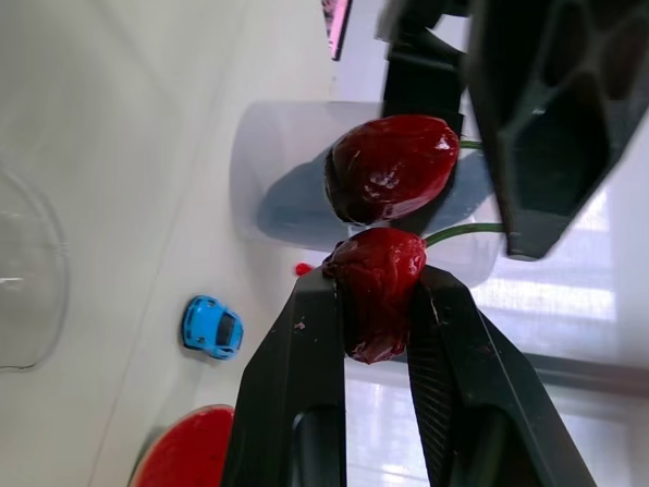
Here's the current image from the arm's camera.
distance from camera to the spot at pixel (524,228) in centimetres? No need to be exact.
8 cm
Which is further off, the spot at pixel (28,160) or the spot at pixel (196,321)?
the spot at pixel (196,321)
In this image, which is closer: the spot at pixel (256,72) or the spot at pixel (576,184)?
the spot at pixel (576,184)
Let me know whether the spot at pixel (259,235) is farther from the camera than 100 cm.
no
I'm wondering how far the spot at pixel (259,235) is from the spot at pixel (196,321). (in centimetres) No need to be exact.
13 cm
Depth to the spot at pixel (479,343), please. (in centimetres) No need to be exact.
7 cm
